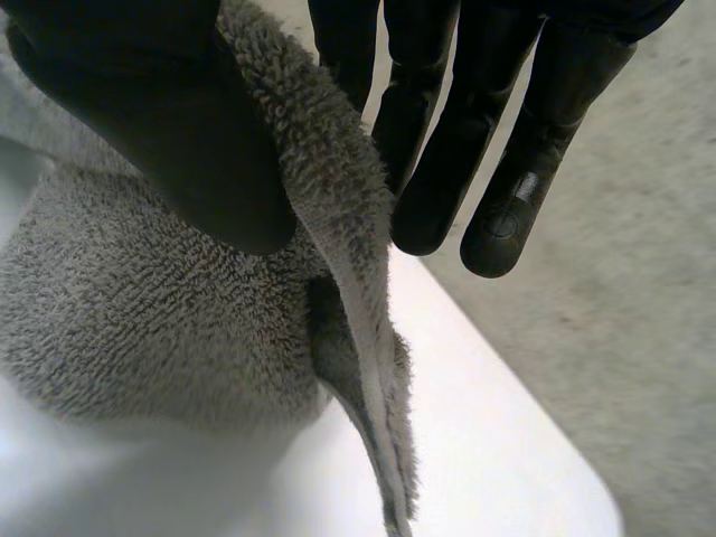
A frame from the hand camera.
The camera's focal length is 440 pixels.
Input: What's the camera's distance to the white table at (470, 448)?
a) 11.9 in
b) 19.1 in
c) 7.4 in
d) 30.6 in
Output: b
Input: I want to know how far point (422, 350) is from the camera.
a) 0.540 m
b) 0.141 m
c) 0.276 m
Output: a
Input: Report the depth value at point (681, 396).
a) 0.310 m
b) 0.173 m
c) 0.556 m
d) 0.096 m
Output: c
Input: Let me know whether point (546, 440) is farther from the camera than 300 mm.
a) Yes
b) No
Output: a
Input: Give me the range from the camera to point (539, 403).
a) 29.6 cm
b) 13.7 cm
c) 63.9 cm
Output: c
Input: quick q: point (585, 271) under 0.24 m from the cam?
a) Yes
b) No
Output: b
